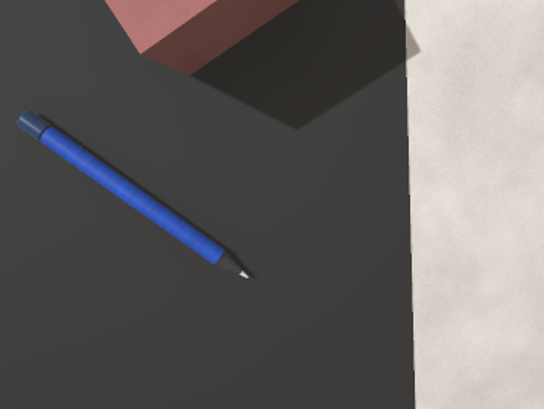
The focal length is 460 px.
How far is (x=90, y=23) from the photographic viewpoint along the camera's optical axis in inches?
8.01

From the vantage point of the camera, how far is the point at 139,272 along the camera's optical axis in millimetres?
219

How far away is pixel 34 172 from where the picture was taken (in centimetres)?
21.6

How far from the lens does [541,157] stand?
0.195 metres

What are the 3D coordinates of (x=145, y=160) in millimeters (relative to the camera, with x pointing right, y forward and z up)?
(-55, 210, 18)

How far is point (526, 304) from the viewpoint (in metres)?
0.205

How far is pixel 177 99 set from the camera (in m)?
0.205

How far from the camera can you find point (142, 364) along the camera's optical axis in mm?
227

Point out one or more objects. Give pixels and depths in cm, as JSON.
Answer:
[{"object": "pen", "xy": [126, 190], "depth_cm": 20.5}]

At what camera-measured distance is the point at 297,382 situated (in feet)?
0.726
